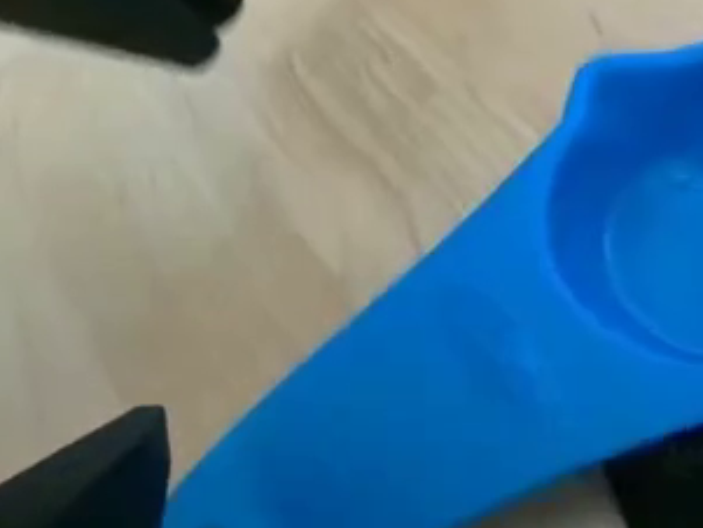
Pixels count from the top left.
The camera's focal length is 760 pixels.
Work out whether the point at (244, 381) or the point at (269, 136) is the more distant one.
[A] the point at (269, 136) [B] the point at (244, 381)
A
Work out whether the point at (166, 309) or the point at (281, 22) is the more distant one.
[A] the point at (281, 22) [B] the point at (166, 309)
A
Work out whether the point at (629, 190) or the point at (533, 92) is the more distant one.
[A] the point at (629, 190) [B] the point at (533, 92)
B
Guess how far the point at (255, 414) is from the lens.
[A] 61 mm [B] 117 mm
B
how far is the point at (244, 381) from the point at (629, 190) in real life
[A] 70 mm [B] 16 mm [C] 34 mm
A
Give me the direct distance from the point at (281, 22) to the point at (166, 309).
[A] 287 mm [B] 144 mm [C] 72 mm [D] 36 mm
C
